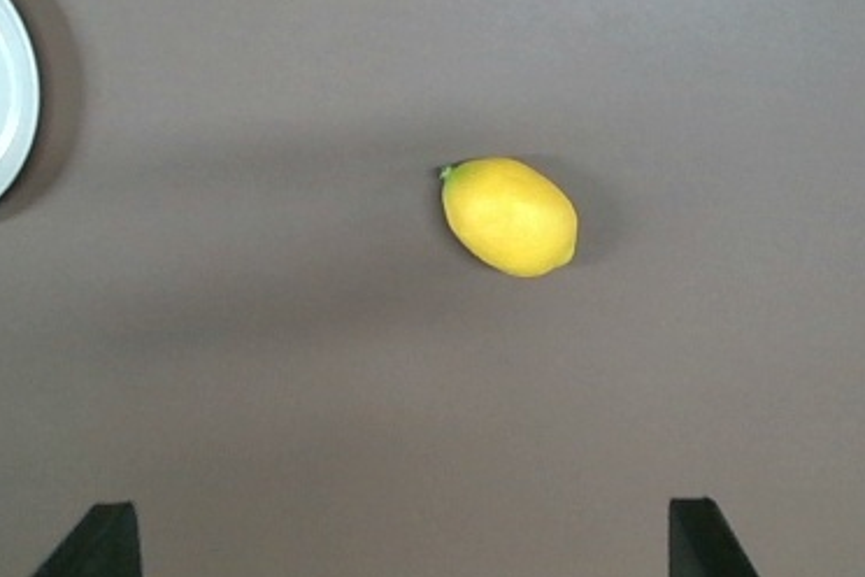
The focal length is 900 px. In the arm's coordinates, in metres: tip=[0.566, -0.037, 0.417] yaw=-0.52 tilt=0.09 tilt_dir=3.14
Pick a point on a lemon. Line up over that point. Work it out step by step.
Lemon: pixel (510, 215)
Spot straight below the gripper: (491, 185)
Error right in the image ≈ 0.011 m
Error up in the image ≈ -0.017 m
Image right, in the arm's axes = (cos(yaw), sin(yaw)) = (cos(-0.52), sin(-0.52)) = (0.868, -0.497)
Image up, in the arm's axes = (-sin(yaw), cos(yaw)) = (0.497, 0.868)
Move = error right × image right + error up × image up = 0.011 × (0.868, -0.497) + (-0.017) × (0.497, 0.868) = (0.001, -0.020) m
New position = tip + move = (0.566, -0.037) + (0.001, -0.020) = (0.567, -0.057) m
Distance to move = √(0.001² + (-0.020)²) = 0.02002 m
Lined up to begin with (within 0.02 m)? 0.02002 ≥ 0.02, so no
